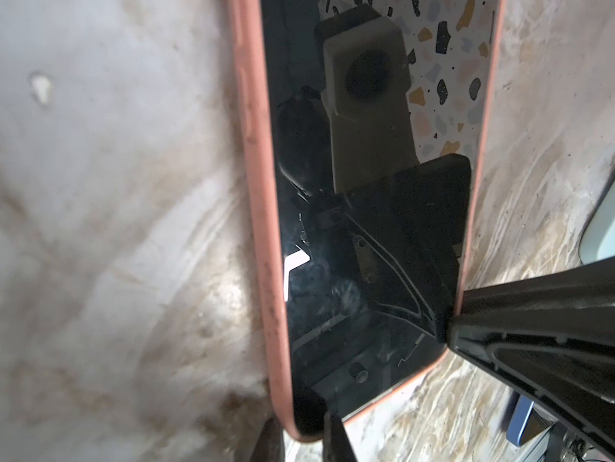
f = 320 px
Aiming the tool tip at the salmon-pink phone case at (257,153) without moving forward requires 9 mm to the left and 76 mm up.
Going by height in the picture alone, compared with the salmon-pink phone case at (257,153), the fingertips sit lower.
